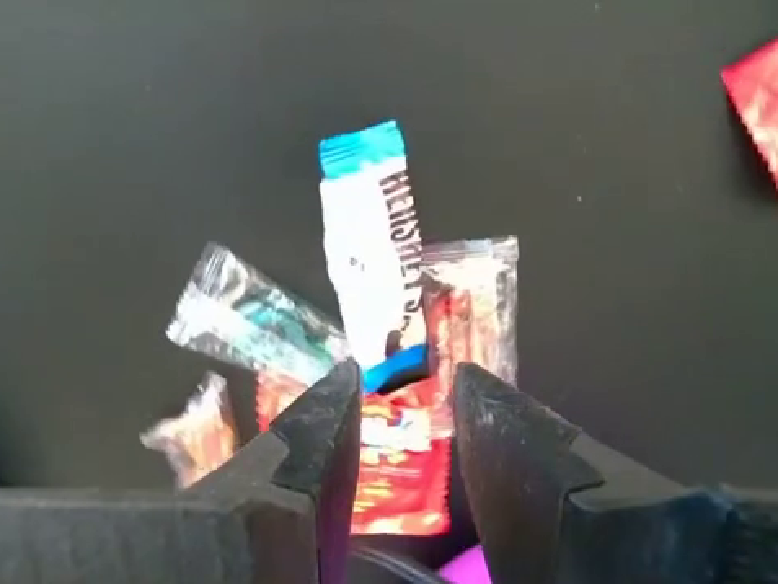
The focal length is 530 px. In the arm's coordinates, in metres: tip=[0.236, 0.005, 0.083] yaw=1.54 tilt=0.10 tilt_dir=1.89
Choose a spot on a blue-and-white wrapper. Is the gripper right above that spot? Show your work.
Blue-and-white wrapper: at (369, 230)
Where the gripper would land: (370, 280)
Offset right in the picture: about -0.001 m
Offset up in the picture: about 0.018 m
Picture right, in the arm's axes = (cos(yaw), sin(yaw)) = (cos(1.54), sin(1.54)) = (0.031, 1.000)
Picture up, in the arm's axes = (-sin(yaw), cos(yaw)) = (-1.000, 0.031)
Move = offset right * picture right + offset up * picture up = -0.001 * (0.031, 1.000) + 0.018 * (-1.000, 0.031) = (-0.018, 0.000) m
Target = tip + move = (0.236, 0.005) + (-0.018, 0.000) = (0.218, 0.005) m
Distance to move = sqrt((-0.018)^2 + 0.000^2) = 0.018 m
Lined up (within 0.02 m)? 0.018 < 0.02, so yes
